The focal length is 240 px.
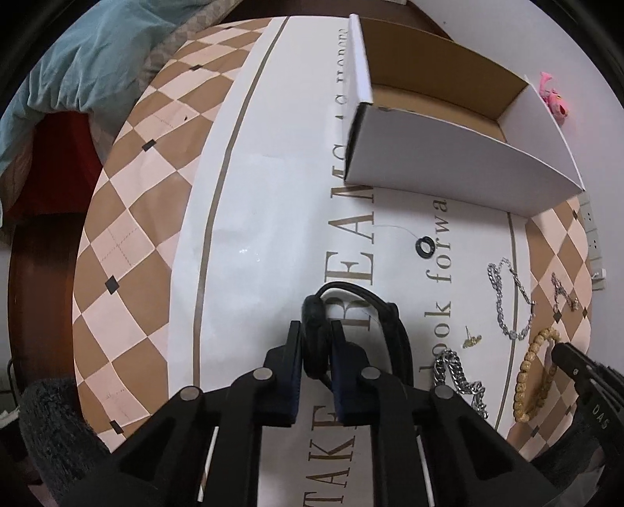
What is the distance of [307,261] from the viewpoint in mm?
138

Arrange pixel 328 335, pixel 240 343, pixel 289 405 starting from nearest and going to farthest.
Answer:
pixel 289 405, pixel 328 335, pixel 240 343

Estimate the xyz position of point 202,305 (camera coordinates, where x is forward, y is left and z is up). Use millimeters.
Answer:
(132, 67, -24)

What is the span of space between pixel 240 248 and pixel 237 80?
6.59 inches

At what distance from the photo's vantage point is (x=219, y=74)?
0.170 meters

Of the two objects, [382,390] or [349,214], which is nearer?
[382,390]

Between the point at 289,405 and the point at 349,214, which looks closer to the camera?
the point at 289,405

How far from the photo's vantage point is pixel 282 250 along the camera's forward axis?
0.456ft

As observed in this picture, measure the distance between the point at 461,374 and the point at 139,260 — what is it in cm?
23.5

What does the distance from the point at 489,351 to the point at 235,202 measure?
0.203 meters

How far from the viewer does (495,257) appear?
0.141 meters

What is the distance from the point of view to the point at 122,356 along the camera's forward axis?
0.123m

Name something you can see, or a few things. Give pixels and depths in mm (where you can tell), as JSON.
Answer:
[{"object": "white cardboard box", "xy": [460, 156], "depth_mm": 98}, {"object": "table", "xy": [148, 218], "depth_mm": 141}, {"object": "small black ring", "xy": [426, 246]}, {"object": "black strap bracelet", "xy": [363, 308]}, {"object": "small gold earring", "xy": [472, 339], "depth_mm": 130}]

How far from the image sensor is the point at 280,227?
0.141 meters

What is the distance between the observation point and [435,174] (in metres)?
0.121

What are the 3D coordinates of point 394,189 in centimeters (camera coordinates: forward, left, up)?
(14.7, -5.4, 5.0)

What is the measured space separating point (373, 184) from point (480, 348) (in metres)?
0.135

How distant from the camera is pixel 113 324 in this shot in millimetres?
127
